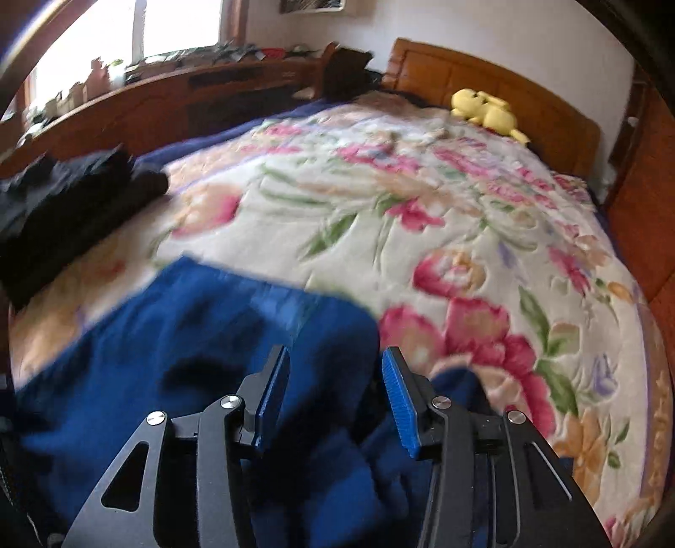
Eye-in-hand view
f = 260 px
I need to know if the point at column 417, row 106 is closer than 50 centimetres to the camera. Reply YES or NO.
NO.
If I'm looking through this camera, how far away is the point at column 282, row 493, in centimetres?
It's 11.6 centimetres away.
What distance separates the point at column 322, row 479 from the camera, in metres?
It's 0.124 metres away.
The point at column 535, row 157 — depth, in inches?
Close to 34.9 inches.
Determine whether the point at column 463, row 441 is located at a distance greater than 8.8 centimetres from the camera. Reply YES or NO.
NO.
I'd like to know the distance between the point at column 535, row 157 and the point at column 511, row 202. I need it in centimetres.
Close to 74.5 centimetres.
